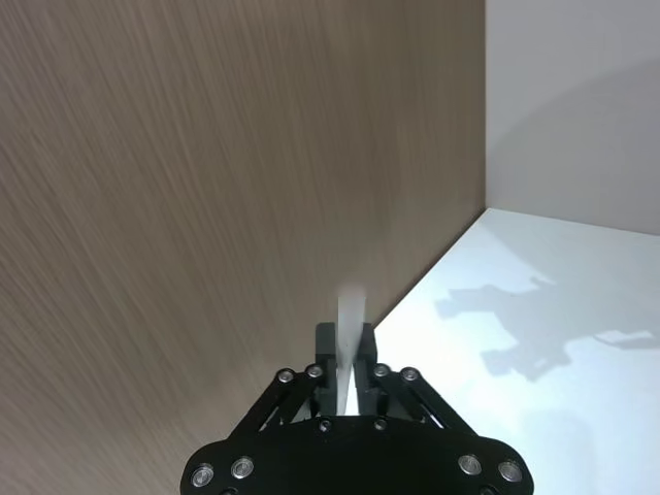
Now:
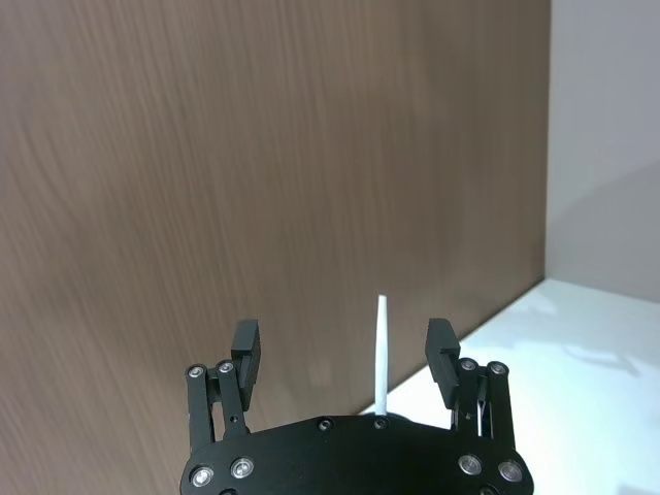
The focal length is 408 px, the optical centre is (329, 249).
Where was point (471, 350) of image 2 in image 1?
[420, 302]
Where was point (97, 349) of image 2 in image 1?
out of view
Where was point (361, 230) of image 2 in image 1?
[283, 204]
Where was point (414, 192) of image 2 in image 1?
[342, 145]
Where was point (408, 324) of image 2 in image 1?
[352, 292]
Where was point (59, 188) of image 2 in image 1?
out of view
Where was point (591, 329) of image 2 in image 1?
[536, 262]
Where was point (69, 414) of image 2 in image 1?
out of view
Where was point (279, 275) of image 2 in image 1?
[186, 283]
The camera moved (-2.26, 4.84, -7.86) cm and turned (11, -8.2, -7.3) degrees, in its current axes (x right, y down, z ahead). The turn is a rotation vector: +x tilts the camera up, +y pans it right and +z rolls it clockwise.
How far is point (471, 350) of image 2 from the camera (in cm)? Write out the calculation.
Same point in image 1: (420, 302)
Lens distortion: small
Corrected for the turn = (420, 302) rotated by (-11, 8.2, 7.3) degrees = (476, 405)
Shift in y = 405 - 350 = 55 px
Pixels from centre = 405 - 249 = 156 px
Depth = (focal length · move down - pixels from centre · move ahead) / shift = (408 · 4.84 - 156 · (-7.86)) / 55 = (1974.72 - (-1226.16)) / 55 = 3200.88 / 55 = 58.2 cm
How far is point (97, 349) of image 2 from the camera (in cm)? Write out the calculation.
Same point in image 1: out of view, so can't triangulate
Estimated depth ≈ 29.6 cm
